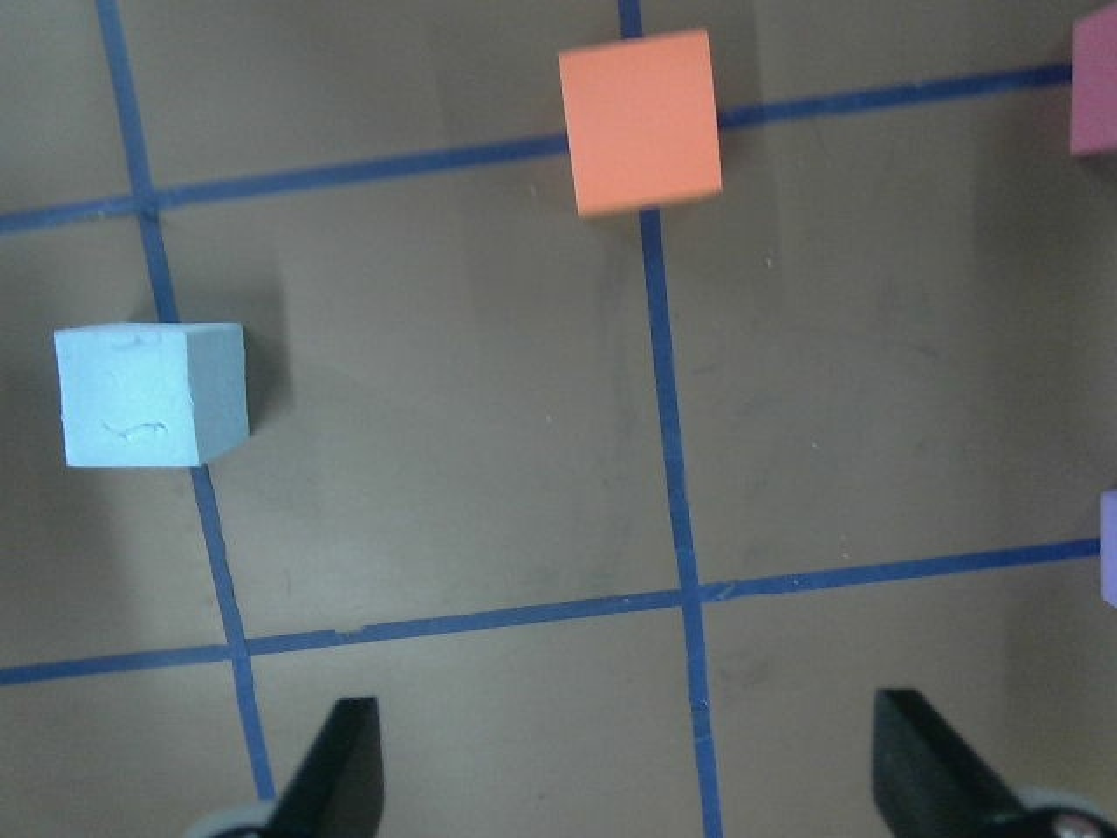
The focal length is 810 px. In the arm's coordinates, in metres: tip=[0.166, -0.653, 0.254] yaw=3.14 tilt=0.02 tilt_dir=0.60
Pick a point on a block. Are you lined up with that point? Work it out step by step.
Block: pixel (152, 391)
Where the gripper would land: (596, 471)
Offset right in the image: about -0.190 m
Offset up in the image: about 0.051 m
Image right, in the arm's axes = (cos(yaw), sin(yaw)) = (cos(3.14), sin(3.14)) = (-1.000, 0.002)
Image up, in the arm's axes = (-sin(yaw), cos(yaw)) = (-0.002, -1.000)
Move = offset right * image right + offset up * image up = -0.190 * (-1.000, 0.002) + 0.051 * (-0.002, -1.000) = (0.190, -0.051) m
New position = tip + move = (0.166, -0.653) + (0.190, -0.051) = (0.356, -0.704) m
Distance to move = sqrt(0.190^2 + (-0.051)^2) = 0.197 m
Lined up (within 0.02 m)? 0.197 >= 0.02, so no
